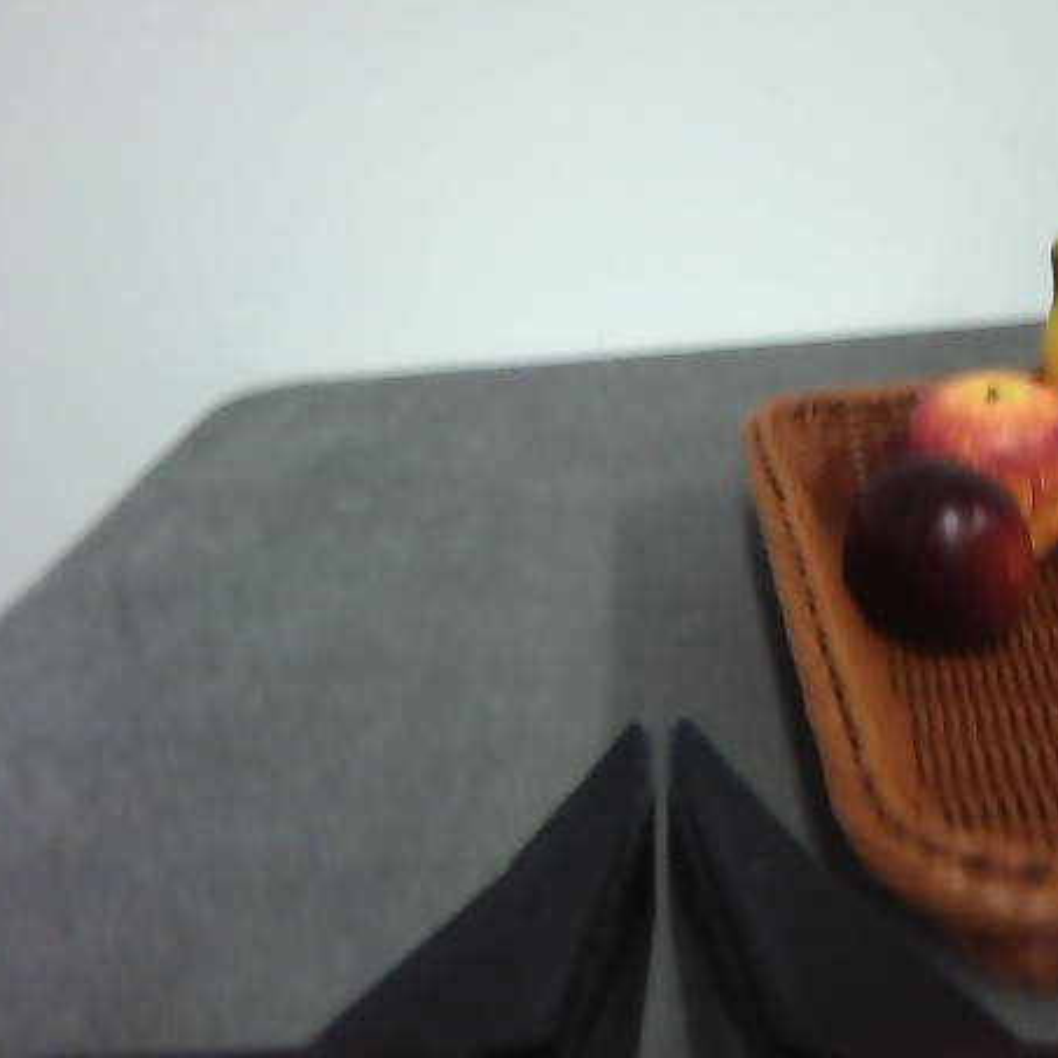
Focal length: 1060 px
[INFO] the dark red fruit seen at (x=937, y=561) real width (m): 0.061
[INFO] depth at the red apple seen at (x=1000, y=421) (m): 0.385
[INFO] direct distance the dark red fruit seen at (x=937, y=561)–the red apple seen at (x=1000, y=421) (m): 0.072
